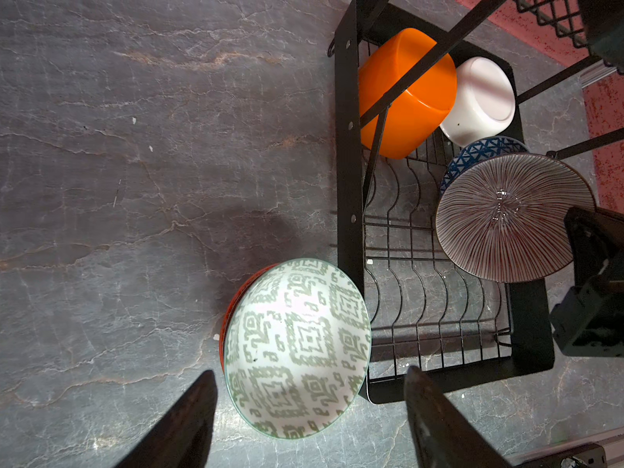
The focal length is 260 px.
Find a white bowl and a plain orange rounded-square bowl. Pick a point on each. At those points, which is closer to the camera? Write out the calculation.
White bowl: pixel (296, 351), depth ≈ 22.4 cm
Plain orange rounded-square bowl: pixel (421, 108), depth ≈ 25.9 cm
Comparison: 22.4 < 25.9
Closer to the camera: white bowl
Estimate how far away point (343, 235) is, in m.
0.28
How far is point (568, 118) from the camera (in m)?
0.58
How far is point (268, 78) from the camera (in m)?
0.32
